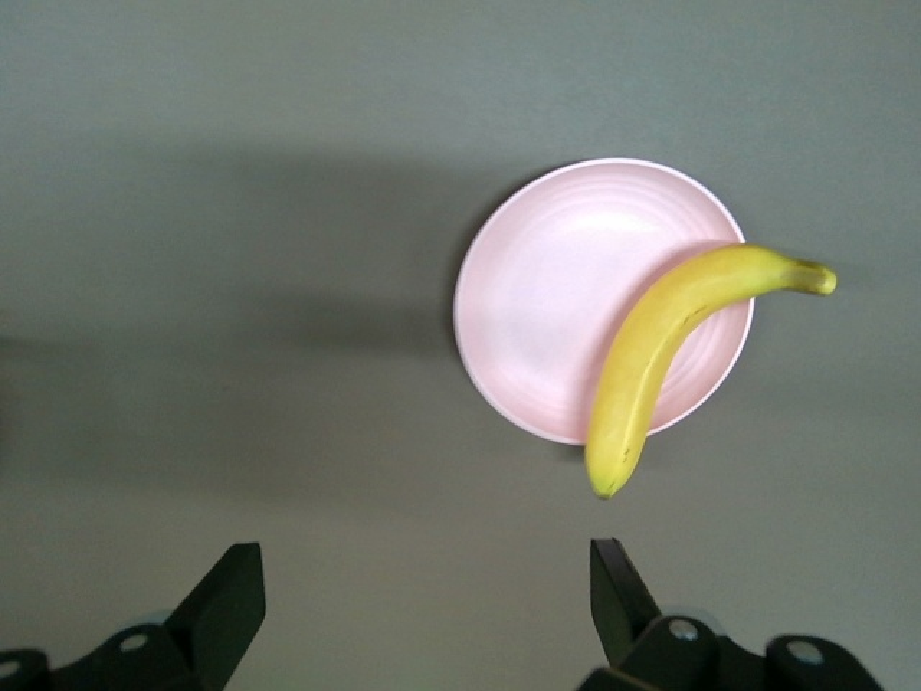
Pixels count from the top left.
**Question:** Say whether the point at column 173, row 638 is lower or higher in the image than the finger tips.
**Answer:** Lower.

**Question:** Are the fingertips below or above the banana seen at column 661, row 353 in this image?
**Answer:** Below.

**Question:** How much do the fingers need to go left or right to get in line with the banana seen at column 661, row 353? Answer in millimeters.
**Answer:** 136 mm to the right.

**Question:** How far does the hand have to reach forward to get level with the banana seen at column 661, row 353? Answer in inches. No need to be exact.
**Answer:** Roughly 7 in.

